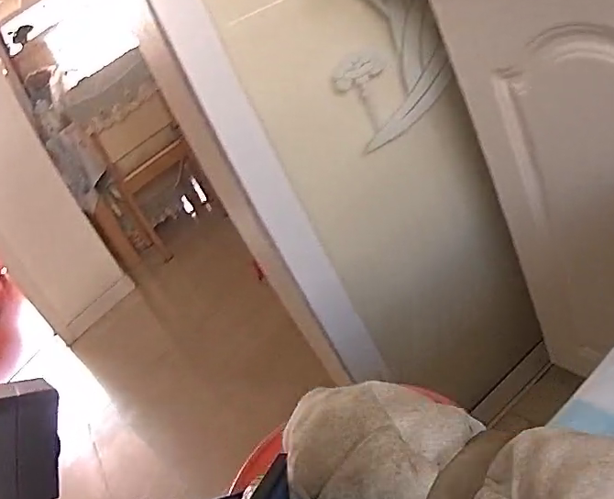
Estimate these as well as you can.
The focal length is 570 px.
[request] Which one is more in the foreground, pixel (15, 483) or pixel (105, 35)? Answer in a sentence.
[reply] That would be pixel (15, 483).
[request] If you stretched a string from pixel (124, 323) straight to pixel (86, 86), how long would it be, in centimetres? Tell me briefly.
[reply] Roughly 101 cm.
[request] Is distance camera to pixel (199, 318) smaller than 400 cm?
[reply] Yes
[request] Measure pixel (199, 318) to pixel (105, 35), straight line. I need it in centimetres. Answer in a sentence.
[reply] They're about 166 cm apart.
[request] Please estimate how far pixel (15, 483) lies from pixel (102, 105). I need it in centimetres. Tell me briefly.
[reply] roughly 236 cm
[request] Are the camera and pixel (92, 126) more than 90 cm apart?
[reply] Yes
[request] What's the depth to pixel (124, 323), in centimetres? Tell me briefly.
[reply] Estimated at 232 cm.
